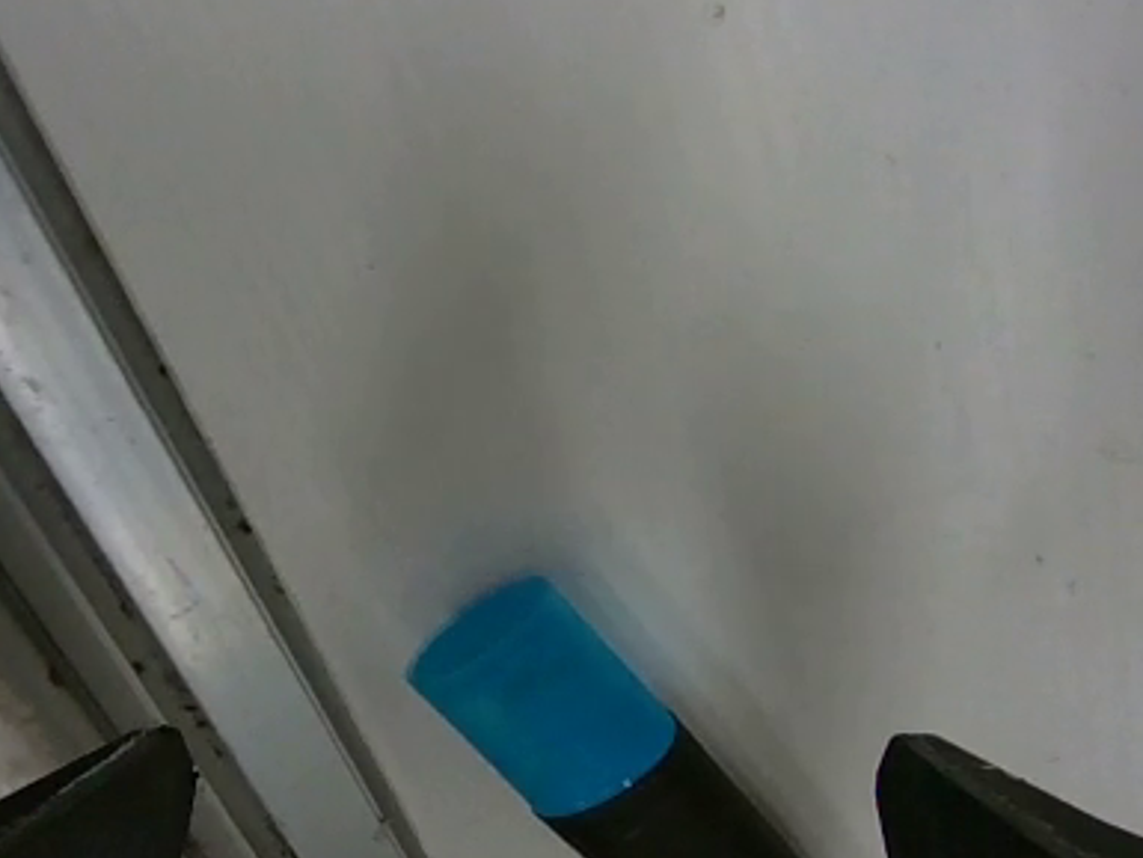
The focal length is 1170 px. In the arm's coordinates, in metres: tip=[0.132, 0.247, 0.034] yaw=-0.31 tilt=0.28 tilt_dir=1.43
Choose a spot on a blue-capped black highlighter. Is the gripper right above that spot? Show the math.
Blue-capped black highlighter: at (521, 675)
Spot straight below the gripper: (535, 673)
Gap right in the picture ≈ -0.002 m
Gap up in the picture ≈ -0.001 m
Picture right, in the arm's axes = (cos(yaw), sin(yaw)) = (cos(-0.31), sin(-0.31)) = (0.952, -0.305)
Picture up, in the arm's axes = (-sin(yaw), cos(yaw)) = (0.305, 0.952)
Move = gap right * picture right + gap up * picture up = -0.002 * (0.952, -0.305) + (-0.001) * (0.305, 0.952) = (-0.002, 0.000) m
Goal = tip + move = (0.132, 0.247) + (-0.002, 0.000) = (0.130, 0.247) m
Length of the move = sqrt((-0.002)^2 + 0.000^2) = 0.002 m
Lined up (within 0.02 m)? 0.002 < 0.02, so yes
